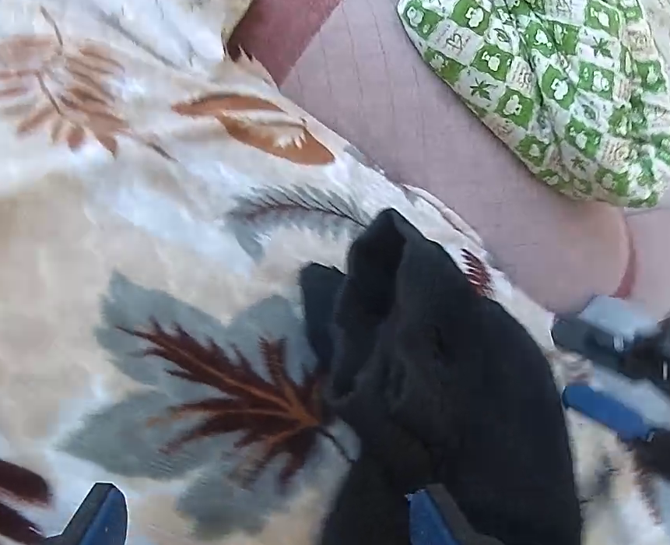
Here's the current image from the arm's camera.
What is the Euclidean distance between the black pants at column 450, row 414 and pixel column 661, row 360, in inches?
It's about 4.2 inches.
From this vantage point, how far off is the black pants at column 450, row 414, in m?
Around 0.223 meters.
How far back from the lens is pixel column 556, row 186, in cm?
It's about 58.9 centimeters away.
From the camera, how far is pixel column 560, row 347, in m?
Somewhere near 0.218 meters.
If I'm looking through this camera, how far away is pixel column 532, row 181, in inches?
23.4 inches or so.
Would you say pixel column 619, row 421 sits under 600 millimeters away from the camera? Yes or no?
Yes
